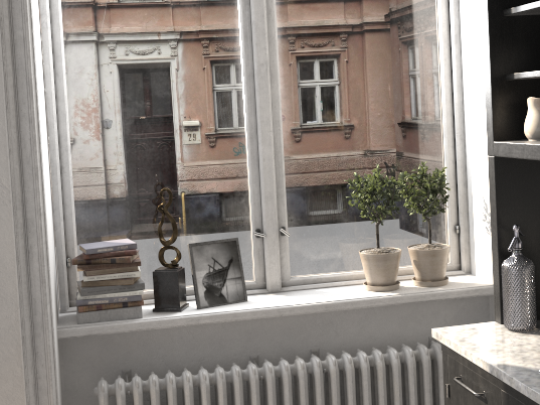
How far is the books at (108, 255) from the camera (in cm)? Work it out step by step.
Endpoints: (81, 258), (137, 250)
Physical size ≈ 22.5 cm
Size in the image = sqrt((137 - 81)^2 + (258 - 250)^2) = 57 px
Focal length ≈ 890 px
Distance from the camera = focal length * physical size / size in the image = 890 * 22.5 / 57 = 351.3 cm
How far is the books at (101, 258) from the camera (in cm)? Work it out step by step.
Endpoints: (70, 260), (139, 256)
Physical size ≈ 27.0 cm
Size in the image = sqrt((139 - 70)^2 + (260 - 256)^2) = 69 px
Distance from the camera = focal length * physical size / size in the image = 890 * 27.0 / 69 = 348.3 cm
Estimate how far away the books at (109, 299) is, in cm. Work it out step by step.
Endpoints: (76, 300), (142, 296)
Physical size ≈ 26.3 cm
Size in the image = sqrt((142 - 76)^2 + (300 - 296)^2) = 66 px
Distance from the camera = focal length * physical size / size in the image = 890 * 26.3 / 66 = 354.7 cm
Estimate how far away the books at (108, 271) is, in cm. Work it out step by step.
Endpoints: (83, 275), (141, 265)
Physical size ≈ 23.0 cm
Size in the image = sqrt((141 - 83)^2 + (275 - 265)^2) = 59 px
Distance from the camera = focal length * physical size / size in the image = 890 * 23.0 / 59 = 346.9 cm
